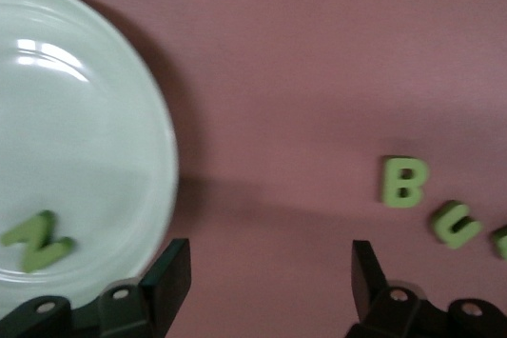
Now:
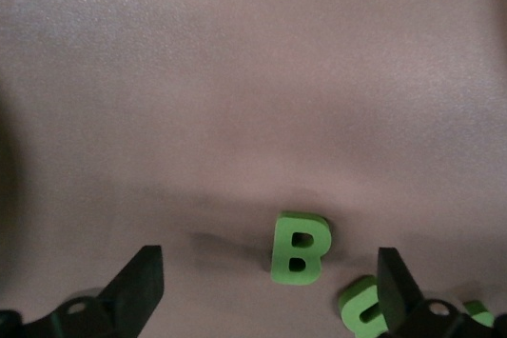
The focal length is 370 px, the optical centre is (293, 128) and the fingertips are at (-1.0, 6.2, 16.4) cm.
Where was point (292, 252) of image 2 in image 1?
[399, 184]
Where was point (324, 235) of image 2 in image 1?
[424, 169]
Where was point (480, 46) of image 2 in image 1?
out of view
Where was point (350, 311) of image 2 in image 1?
[444, 224]
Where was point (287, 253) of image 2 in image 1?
[396, 185]
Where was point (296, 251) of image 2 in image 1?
[402, 183]
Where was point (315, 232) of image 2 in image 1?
[417, 167]
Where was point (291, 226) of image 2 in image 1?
[398, 164]
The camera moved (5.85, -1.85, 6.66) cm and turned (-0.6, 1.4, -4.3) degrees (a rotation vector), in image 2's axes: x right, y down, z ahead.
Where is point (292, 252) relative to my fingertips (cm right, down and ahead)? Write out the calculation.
In image 1: (399, 184)
Lens distortion: small
Corrected for the turn = (399, 184) rotated by (0.6, -1.4, 4.3) degrees = (385, 187)
Parallax in x = 385 - 292 = 93 px
Pixels from centre = 385 - 293 = 92 px
Depth = (focal length × move right - pixels from centre × move ahead) / parallax = (370 × 5.85 - 92 × 6.66) / 93 = (2164.5 - 612.72) / 93 = 1551.78 / 93 = 16.7 cm
Right of the camera = (x - centre x) × depth / focal length = (292 - 293) × 16.7 / 370 = 0.0 cm
Down from the camera = (y - centre y) × depth / focal length = (252 - 128) × 16.7 / 370 = 5.6 cm
From the fingertips = (right, down, depth) - fingertips = (0.0, 5.6, 16.7) - (-1.0, 6.2, 16.4) = (1.0, -0.6, 0.3) cm
Is that point where the fingertips would close? yes
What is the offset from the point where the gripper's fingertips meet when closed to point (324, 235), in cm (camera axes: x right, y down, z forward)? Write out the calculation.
In image 1: (424, 169)
Lens distortion: small
Corrected for the turn = (424, 169) rotated by (0.6, -1.4, 4.3) degrees = (411, 174)
Parallax in x = 411 - 324 = 87 px
Pixels from centre = 411 - 293 = 118 px
Depth = (focal length × move right - pixels from centre × move ahead) / parallax = (370 × 5.85 - 118 × 6.66) / 87 = (2164.5 - 785.88) / 87 = 1378.62 / 87 = 15.8 cm
Right of the camera = (x - centre x) × depth / focal length = (324 - 293) × 15.8 / 370 = 1.3 cm
Down from the camera = (y - centre y) × depth / focal length = (235 - 128) × 15.8 / 370 = 4.6 cm
From the fingertips = (right, down, depth) - fingertips = (1.3, 4.6, 15.8) - (-1.0, 6.2, 16.4) = (2.3, -1.6, -0.6) cm
Is that point where the fingertips would close? maybe
